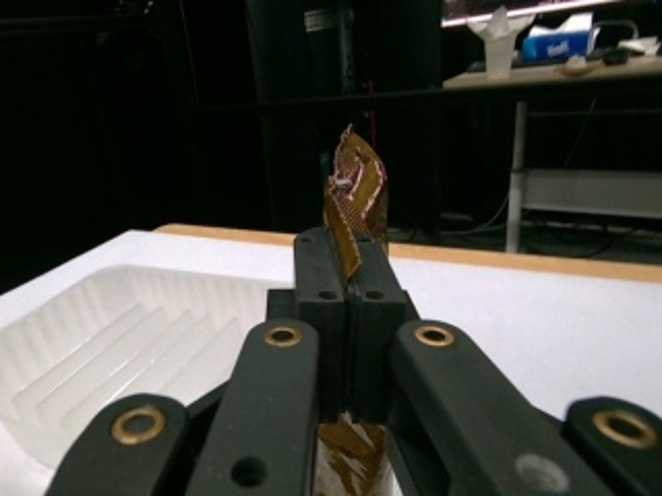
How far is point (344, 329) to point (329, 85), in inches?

81.9 inches.

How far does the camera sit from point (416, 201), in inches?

72.9 inches.

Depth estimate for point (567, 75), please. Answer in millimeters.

1049 millimeters.

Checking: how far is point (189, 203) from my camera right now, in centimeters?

167.9 centimeters.

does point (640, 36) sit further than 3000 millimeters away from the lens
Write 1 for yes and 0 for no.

0

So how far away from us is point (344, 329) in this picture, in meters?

0.084 meters.

